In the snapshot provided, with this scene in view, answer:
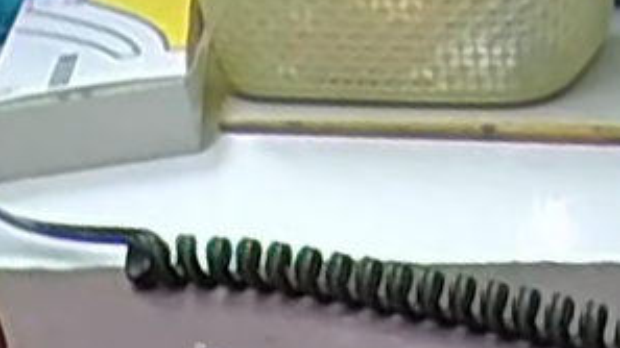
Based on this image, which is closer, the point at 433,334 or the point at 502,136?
the point at 433,334

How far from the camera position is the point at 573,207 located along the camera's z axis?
519 mm

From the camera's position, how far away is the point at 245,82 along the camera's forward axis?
57.4cm

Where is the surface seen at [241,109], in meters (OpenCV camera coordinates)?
(-0.027, -0.025, 0.572)

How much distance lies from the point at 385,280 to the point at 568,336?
0.054m

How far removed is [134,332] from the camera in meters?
0.412

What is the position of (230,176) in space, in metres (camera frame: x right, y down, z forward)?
(-0.029, 0.001, 0.534)

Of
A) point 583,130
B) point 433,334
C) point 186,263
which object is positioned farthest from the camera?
point 583,130

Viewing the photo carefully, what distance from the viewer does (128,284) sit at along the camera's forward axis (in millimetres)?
435

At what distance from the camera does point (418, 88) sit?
0.542 meters

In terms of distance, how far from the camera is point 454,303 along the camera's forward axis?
1.251 ft

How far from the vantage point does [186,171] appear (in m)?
0.534

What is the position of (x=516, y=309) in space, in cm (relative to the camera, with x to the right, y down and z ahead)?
(5.3, 3.5, 37.3)

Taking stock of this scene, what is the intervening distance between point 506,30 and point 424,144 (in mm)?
50

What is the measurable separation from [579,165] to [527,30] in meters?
0.053

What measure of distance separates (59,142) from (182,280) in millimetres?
129

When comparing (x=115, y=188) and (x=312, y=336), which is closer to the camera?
(x=312, y=336)

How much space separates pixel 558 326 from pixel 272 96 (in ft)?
0.761

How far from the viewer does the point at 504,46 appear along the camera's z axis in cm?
51.9

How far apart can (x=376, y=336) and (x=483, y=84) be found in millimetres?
170

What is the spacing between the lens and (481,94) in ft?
1.757

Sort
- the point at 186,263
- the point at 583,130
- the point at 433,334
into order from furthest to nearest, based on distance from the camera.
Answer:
the point at 583,130 → the point at 186,263 → the point at 433,334
